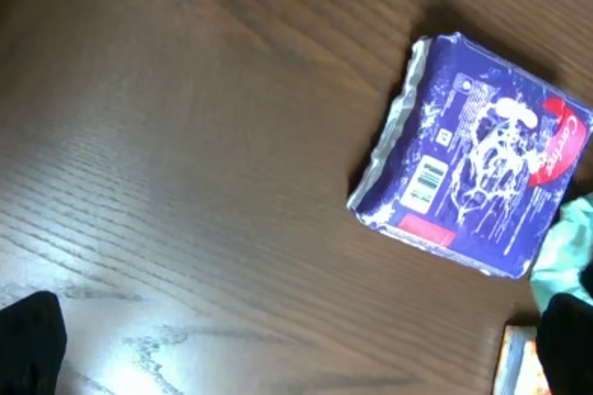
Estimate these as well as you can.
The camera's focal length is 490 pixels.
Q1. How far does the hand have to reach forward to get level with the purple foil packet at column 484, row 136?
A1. About 20.2 cm along the axis.

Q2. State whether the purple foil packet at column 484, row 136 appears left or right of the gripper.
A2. My answer: right.

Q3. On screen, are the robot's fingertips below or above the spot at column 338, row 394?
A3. The robot's fingertips appear above the spot at column 338, row 394 in the image.

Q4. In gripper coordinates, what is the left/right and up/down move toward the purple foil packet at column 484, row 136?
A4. The gripper should go 11.4 cm to the right and 5.4 cm down.

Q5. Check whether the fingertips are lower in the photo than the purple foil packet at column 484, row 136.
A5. Yes.

